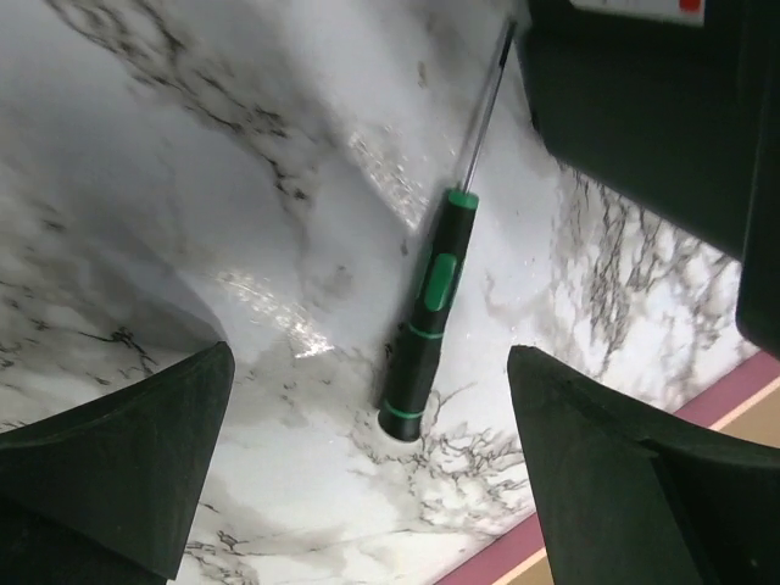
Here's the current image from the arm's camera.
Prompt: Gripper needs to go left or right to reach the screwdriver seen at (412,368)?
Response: right

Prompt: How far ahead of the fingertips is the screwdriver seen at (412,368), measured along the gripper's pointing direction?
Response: 0.015m

